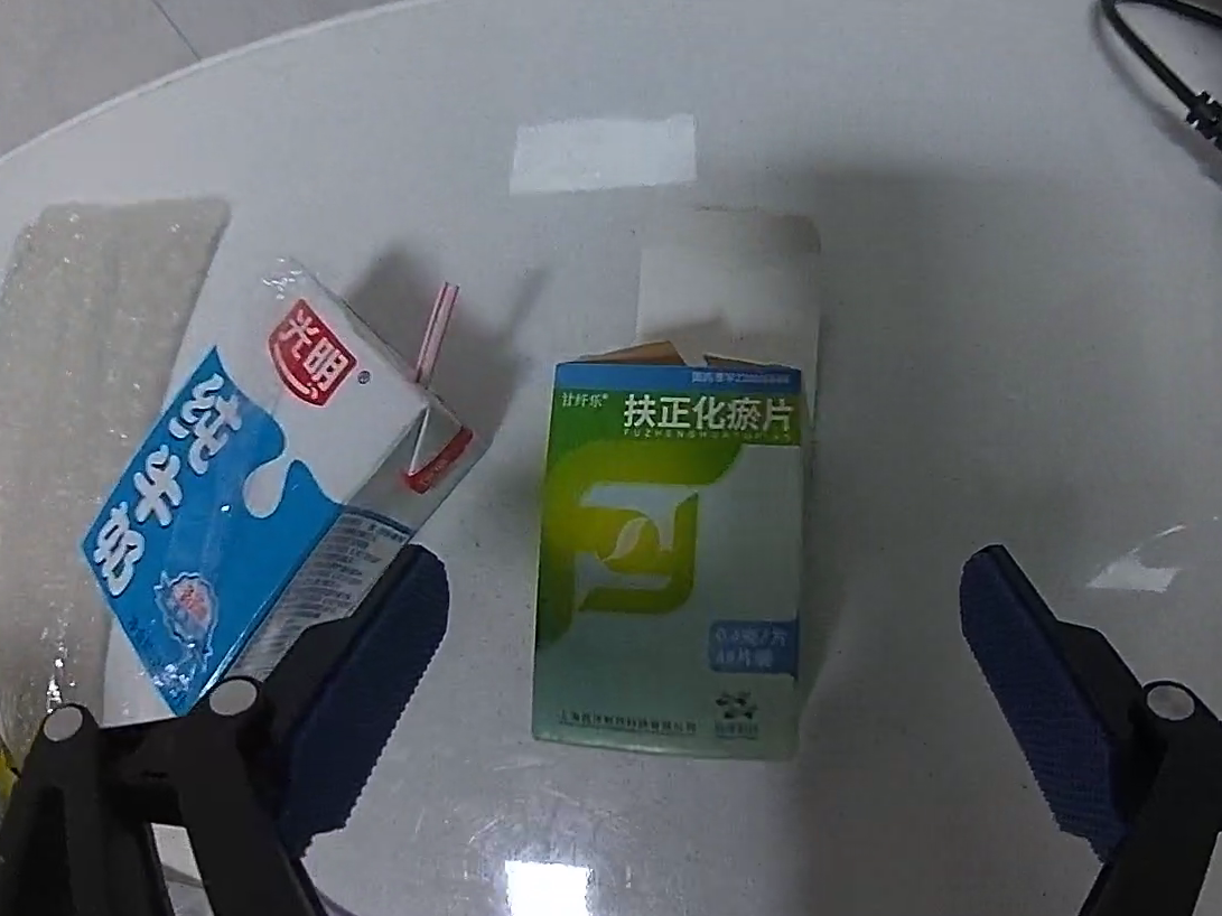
From this photo, how wide is the green-white box near [671, 468]?

5 cm.

Tell me the distance from the viewpoint to the green-white box near [671, 468].

13 cm.

